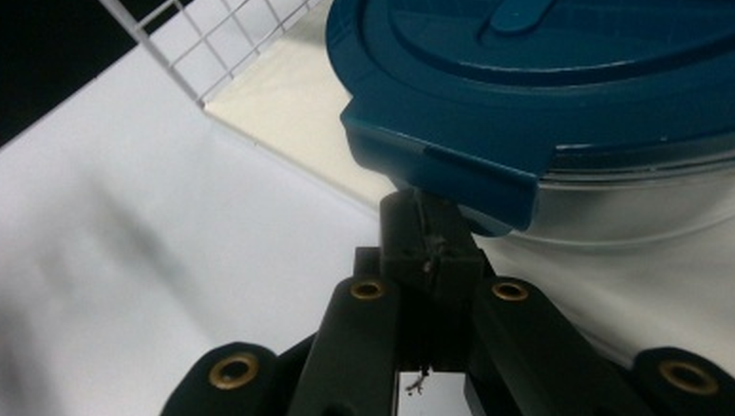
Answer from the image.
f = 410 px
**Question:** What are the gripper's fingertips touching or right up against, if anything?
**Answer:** They are at the clip-down tab on the edge of a blue-teal lid.

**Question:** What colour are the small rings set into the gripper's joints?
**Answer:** Gold or brass

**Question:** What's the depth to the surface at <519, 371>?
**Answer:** About 2.2 inches

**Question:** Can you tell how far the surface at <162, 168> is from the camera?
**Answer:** About 10.6 inches

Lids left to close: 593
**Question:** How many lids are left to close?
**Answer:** 593 lids

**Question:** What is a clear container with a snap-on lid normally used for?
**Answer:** It is normally used for storing food and keeping it fresh.

